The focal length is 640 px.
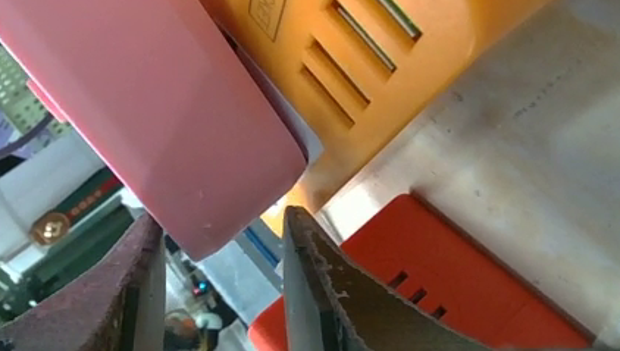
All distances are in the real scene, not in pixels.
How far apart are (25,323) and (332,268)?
4.8 cm

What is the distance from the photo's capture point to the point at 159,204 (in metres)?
0.11

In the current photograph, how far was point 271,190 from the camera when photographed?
4.80 inches

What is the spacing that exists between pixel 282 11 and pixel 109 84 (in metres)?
0.03

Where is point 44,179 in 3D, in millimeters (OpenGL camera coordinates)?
(-240, -4, -554)

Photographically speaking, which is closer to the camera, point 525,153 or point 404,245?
point 525,153

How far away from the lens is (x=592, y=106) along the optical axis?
104mm

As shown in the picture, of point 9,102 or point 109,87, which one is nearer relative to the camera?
point 109,87

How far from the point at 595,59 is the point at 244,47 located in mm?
56

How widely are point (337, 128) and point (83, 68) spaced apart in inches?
1.66

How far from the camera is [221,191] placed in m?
0.12

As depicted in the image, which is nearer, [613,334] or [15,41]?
[15,41]

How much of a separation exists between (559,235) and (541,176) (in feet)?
0.05

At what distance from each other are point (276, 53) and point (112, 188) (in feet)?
1.64

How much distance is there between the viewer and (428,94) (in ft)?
0.25

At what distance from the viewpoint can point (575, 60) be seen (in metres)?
0.10

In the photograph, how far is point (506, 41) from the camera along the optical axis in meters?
0.11

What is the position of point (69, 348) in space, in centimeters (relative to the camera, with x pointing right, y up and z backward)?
(-2.7, -1.9, -7.0)

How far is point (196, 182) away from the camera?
114mm

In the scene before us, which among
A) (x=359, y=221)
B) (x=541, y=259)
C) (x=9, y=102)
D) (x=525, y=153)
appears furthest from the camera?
(x=9, y=102)

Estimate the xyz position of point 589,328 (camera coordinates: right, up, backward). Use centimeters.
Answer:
(6.3, -3.4, -15.3)

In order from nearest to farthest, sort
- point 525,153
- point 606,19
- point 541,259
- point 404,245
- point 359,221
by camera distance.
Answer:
point 606,19 → point 525,153 → point 541,259 → point 404,245 → point 359,221

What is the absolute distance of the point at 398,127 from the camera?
8.9 centimetres
